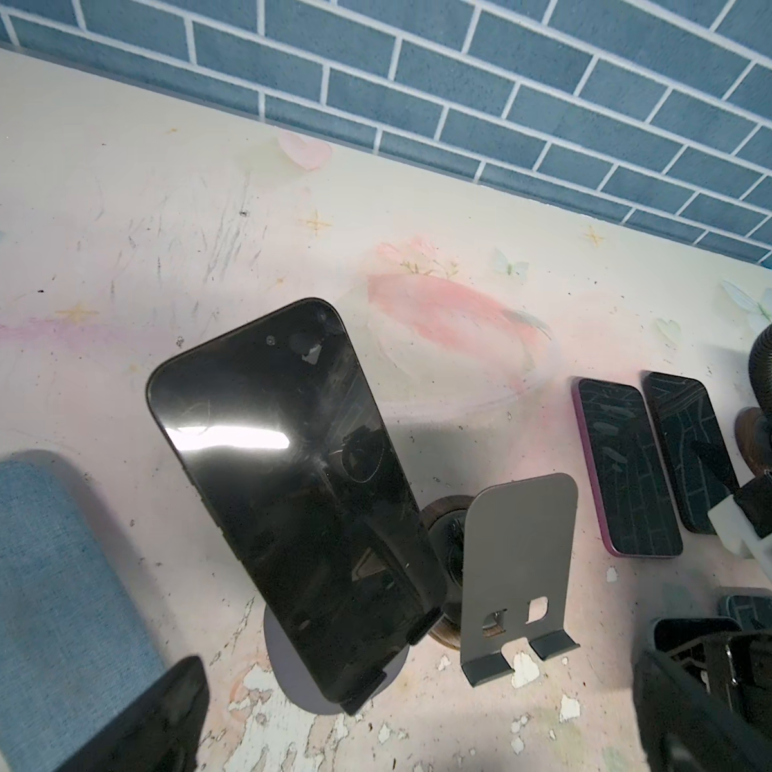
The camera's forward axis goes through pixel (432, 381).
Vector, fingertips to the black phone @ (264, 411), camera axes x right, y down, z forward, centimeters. -5.3, -5.4, 5.8
